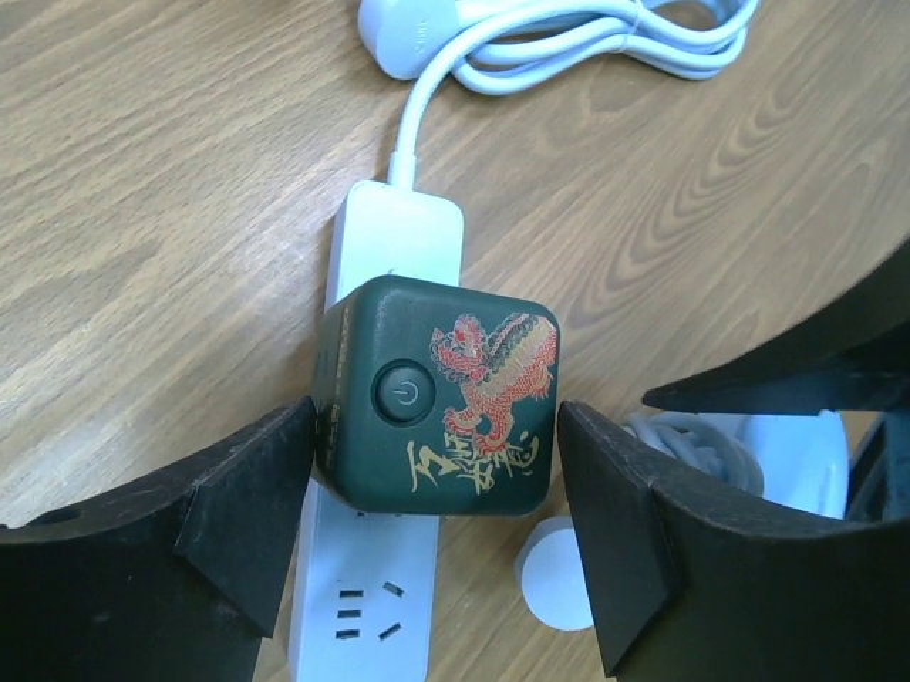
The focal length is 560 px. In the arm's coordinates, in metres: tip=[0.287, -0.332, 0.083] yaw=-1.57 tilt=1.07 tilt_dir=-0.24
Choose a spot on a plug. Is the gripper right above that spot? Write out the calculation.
Plug: at (442, 399)
Spot straight below the gripper: (437, 409)
Error right in the image ≈ -0.005 m
Error up in the image ≈ 0.002 m
Image right, in the arm's axes = (cos(yaw), sin(yaw)) = (cos(-1.57), sin(-1.57)) = (0.001, -1.000)
Image up, in the arm's axes = (-sin(yaw), cos(yaw)) = (1.000, 0.001)
Move = error right * image right + error up * image up = -0.005 * (0.001, -1.000) + 0.002 * (1.000, 0.001) = (0.002, 0.005) m
Target = tip + move = (0.287, -0.332) + (0.002, 0.005) = (0.289, -0.327) m
Length of the move = sqrt(0.002^2 + 0.005^2) = 0.005 m
Lined up (within 0.02 m)? 0.005 < 0.02, so yes
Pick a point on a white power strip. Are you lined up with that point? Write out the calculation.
White power strip: at (363, 625)
Spot straight below the gripper: (437, 409)
Error right in the image ≈ -0.008 m
Error up in the image ≈ -0.069 m
Image right, in the arm's axes = (cos(yaw), sin(yaw)) = (cos(-1.57), sin(-1.57)) = (0.001, -1.000)
Image up, in the arm's axes = (-sin(yaw), cos(yaw)) = (1.000, 0.001)
Move = error right * image right + error up * image up = -0.008 * (0.001, -1.000) + (-0.069) * (1.000, 0.001) = (-0.069, 0.008) m
Target = tip + move = (0.287, -0.332) + (-0.069, 0.008) = (0.218, -0.324) m
Length of the move = sqrt((-0.069)^2 + 0.008^2) = 0.069 m
Lined up (within 0.02 m)? 0.069 >= 0.02, so no
